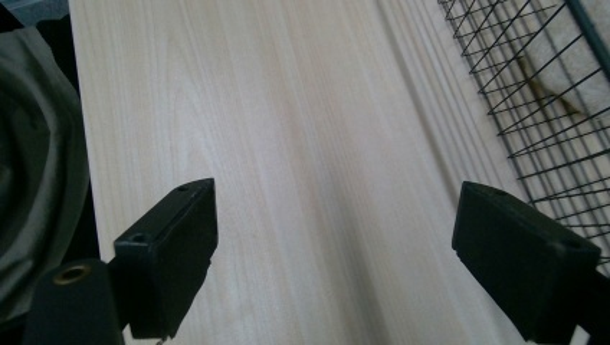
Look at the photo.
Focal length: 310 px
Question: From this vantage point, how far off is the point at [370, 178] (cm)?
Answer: Its depth is about 17.9 cm.

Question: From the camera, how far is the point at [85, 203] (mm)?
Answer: It's about 284 mm away.

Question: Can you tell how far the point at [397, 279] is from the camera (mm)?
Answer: About 167 mm.

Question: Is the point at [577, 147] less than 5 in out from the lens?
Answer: No.

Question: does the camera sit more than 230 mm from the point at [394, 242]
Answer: No.

